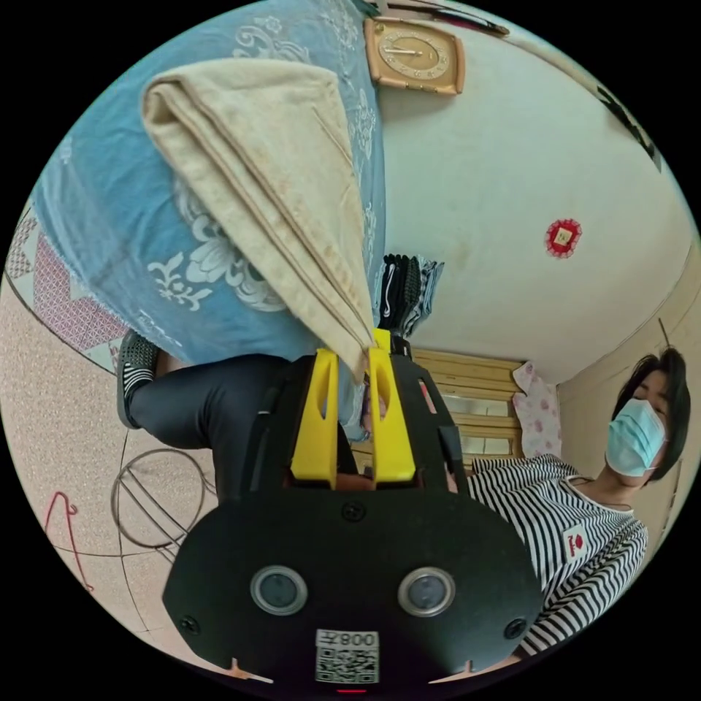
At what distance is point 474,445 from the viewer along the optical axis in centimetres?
206.6

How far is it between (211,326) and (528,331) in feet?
8.810

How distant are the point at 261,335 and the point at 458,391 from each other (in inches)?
98.79

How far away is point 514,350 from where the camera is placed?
2153 millimetres

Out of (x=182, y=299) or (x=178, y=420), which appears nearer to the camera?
(x=182, y=299)

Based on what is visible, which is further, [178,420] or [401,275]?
[401,275]

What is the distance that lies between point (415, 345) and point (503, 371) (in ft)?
4.136

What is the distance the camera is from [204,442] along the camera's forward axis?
0.298m

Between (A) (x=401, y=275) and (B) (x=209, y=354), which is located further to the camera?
(A) (x=401, y=275)

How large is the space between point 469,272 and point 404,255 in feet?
1.909

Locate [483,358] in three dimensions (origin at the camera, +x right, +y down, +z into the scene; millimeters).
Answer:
(1759, -3, 2438)

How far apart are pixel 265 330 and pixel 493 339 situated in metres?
2.571

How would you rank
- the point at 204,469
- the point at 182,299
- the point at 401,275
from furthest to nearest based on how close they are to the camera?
the point at 401,275
the point at 204,469
the point at 182,299

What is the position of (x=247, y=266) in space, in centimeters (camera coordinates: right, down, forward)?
(-11.5, -10.0, 19.4)

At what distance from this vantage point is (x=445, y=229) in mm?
1171

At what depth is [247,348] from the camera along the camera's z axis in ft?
0.978

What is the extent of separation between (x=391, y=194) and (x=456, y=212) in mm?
435

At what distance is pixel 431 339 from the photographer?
2402 millimetres

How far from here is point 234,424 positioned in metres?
0.265

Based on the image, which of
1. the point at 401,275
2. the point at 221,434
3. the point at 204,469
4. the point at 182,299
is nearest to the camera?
the point at 182,299

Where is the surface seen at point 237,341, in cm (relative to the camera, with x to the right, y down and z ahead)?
(-17.0, -2.5, 27.4)

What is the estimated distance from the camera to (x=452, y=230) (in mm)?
1162

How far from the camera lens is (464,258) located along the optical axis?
4.373 ft
